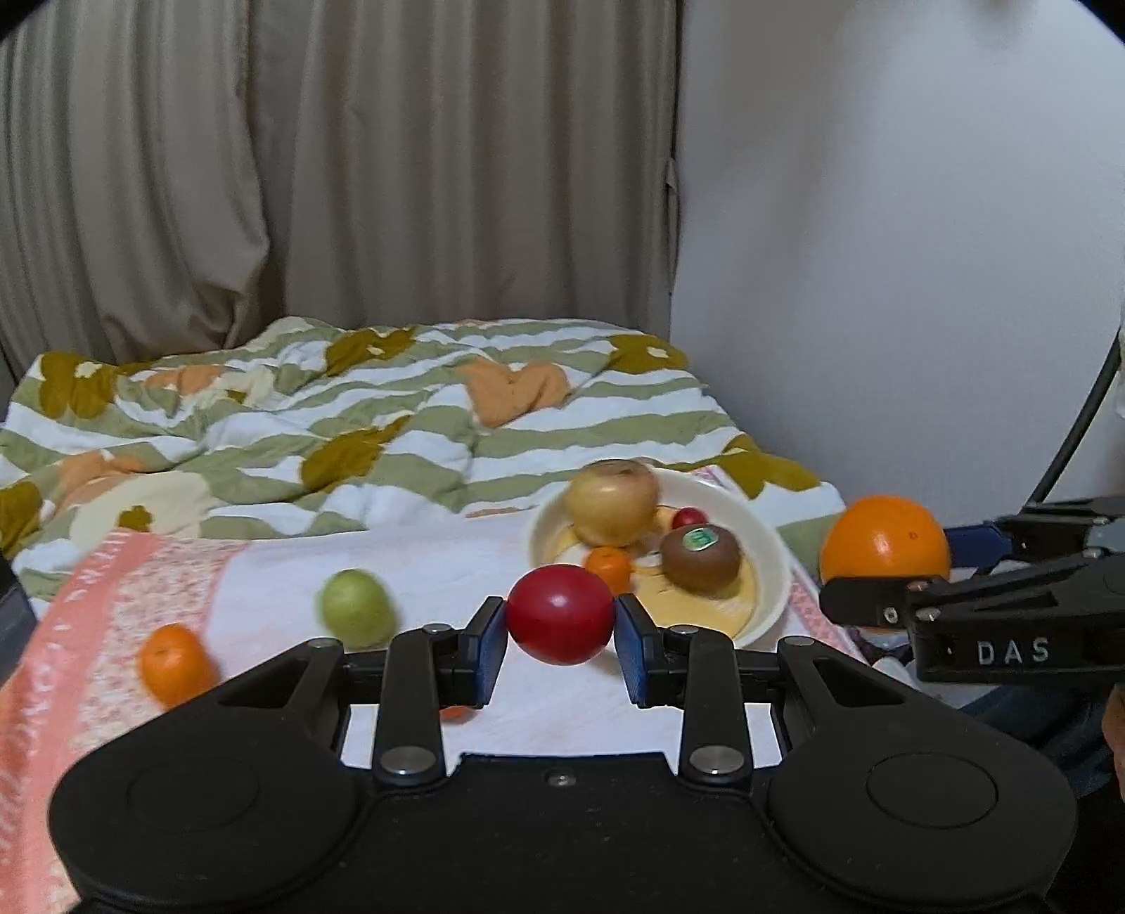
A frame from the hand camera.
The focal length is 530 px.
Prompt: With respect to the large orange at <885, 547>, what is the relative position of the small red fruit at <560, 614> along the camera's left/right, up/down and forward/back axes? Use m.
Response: 0.120 to the left, 0.012 down and 0.029 back

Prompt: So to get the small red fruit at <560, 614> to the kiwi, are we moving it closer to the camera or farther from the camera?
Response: farther

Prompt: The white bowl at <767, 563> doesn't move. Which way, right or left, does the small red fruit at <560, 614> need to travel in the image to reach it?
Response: right

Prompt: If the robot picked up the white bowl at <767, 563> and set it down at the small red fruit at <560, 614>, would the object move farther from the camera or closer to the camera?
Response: closer

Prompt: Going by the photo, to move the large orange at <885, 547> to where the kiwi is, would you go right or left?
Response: left

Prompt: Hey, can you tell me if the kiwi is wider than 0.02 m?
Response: Yes.

